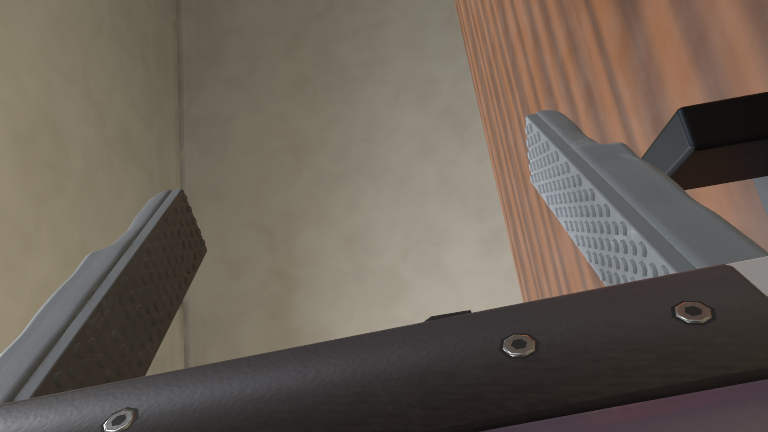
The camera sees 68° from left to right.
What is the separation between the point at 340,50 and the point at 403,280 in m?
2.503

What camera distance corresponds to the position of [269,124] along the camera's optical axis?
564.1cm

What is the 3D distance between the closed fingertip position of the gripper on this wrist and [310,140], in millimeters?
5442

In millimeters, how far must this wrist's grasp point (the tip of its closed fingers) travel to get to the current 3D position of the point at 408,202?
5030

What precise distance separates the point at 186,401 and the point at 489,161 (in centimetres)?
530.2

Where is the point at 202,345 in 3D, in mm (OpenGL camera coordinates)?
(-1598, -1140, -4990)

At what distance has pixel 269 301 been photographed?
505.1cm

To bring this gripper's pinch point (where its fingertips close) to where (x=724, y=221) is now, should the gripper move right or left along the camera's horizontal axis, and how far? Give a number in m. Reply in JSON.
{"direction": "right", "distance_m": 0.069}

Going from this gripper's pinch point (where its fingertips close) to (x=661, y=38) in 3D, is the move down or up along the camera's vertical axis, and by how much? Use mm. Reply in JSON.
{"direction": "up", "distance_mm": 94}

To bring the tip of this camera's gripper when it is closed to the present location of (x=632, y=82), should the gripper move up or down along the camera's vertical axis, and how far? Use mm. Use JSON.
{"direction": "up", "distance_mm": 80}

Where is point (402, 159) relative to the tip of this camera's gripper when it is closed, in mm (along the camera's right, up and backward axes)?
(183, 524, -5171)

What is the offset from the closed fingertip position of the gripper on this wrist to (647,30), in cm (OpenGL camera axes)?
(16.9, 10.3, -16.1)

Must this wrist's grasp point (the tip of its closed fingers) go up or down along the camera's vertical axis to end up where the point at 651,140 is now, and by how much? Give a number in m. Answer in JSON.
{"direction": "up", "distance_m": 0.039}

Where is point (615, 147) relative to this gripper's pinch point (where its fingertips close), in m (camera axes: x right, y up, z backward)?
(0.065, 0.007, 0.046)

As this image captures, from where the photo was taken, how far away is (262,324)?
4991mm

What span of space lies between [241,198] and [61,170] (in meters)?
1.883

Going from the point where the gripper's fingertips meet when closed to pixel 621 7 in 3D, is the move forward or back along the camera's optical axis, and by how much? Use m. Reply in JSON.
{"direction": "forward", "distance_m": 0.193}

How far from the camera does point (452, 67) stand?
18.436 ft

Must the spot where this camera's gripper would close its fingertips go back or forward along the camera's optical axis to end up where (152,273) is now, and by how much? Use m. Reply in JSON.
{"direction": "back", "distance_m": 0.035}

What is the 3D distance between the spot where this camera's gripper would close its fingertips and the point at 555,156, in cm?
6.5
